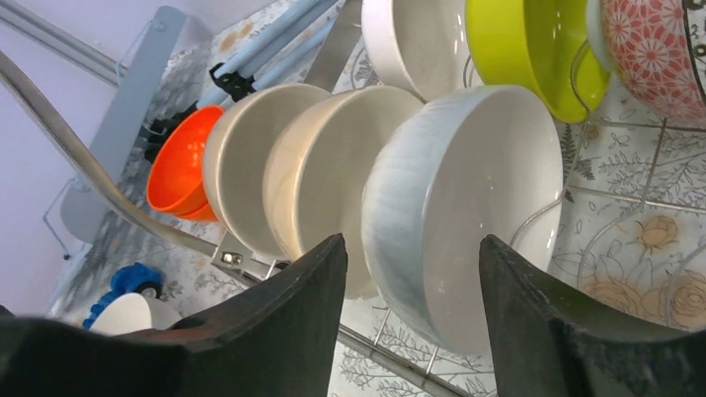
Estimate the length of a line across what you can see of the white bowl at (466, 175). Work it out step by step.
Real span: about 10.3 cm
Edges: (402, 318), (512, 86)
Apparent span = sqrt((512 - 402)^2 + (318 - 86)^2) = 257 px
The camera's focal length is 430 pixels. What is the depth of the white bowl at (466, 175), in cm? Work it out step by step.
Distance from the camera = focal length * real span / apparent span = 430 * 10.3 / 257 = 17.2 cm
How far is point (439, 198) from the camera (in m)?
0.151
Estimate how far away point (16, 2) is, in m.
0.653
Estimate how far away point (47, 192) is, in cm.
65.8
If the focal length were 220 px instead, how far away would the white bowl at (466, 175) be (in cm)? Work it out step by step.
Distance from the camera = focal length * real span / apparent span = 220 * 10.3 / 257 = 8.8 cm
